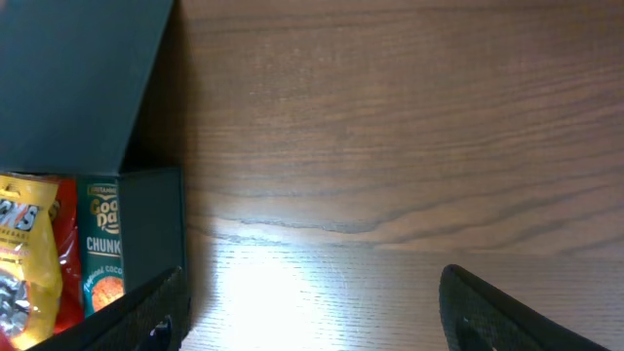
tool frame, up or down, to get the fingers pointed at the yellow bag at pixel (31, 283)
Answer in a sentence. It's down.
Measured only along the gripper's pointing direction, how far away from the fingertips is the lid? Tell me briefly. 23.1 cm from the fingertips.
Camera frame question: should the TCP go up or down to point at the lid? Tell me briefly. Up, in its own frame.
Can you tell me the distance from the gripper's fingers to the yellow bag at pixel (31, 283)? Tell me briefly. roughly 30.2 cm
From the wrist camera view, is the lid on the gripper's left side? yes
